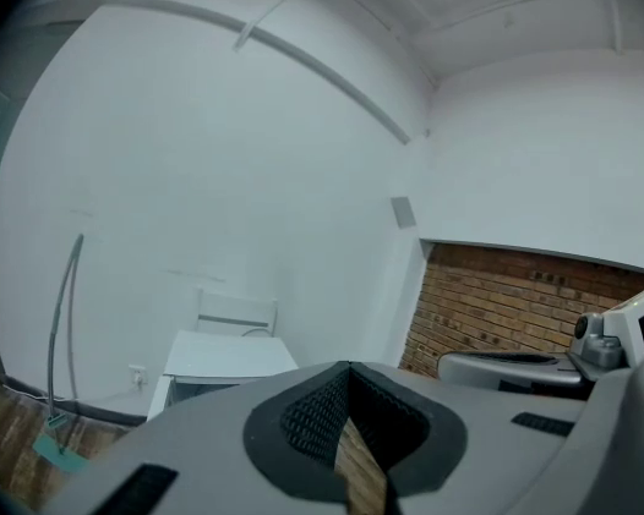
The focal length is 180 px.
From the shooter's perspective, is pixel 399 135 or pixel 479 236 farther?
pixel 399 135

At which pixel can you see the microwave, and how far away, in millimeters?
(230,359), 560 millimeters

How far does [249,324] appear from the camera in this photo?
2.604ft

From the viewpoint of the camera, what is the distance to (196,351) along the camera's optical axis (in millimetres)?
534

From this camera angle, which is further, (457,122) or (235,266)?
(457,122)

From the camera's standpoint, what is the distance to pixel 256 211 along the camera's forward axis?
0.796 m

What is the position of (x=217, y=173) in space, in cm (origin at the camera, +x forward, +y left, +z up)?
(70.2, 43.6, 35.1)

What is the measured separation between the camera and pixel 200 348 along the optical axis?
562mm

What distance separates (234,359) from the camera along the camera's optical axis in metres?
0.567

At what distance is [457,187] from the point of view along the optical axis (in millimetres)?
964

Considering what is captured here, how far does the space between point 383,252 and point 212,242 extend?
975 mm

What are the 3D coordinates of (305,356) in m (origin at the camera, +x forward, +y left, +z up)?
(0.972, 0.104, -0.562)

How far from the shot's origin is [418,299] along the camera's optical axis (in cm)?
119.6

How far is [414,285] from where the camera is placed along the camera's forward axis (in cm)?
117.2

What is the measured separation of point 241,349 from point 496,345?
1269 mm

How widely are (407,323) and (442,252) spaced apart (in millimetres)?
568

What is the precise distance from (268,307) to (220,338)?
0.807 ft

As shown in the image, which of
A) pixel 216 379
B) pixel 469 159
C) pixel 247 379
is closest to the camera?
pixel 216 379
